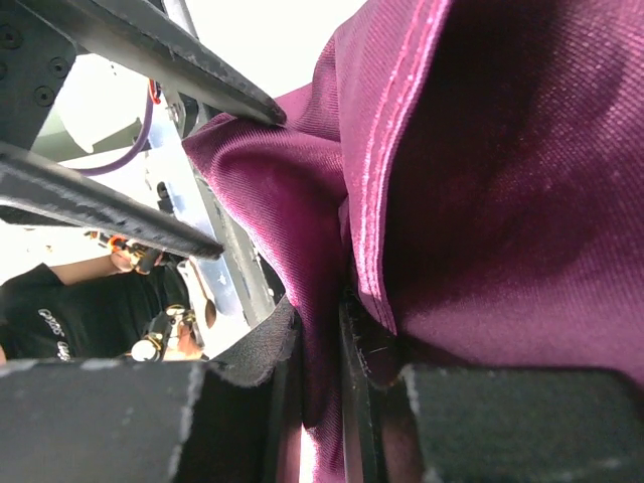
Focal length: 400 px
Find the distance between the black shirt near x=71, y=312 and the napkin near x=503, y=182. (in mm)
1059 mm
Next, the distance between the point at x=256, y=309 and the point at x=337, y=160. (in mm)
230 mm
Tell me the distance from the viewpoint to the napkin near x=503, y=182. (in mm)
88 mm
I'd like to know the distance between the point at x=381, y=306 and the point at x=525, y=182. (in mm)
46 mm
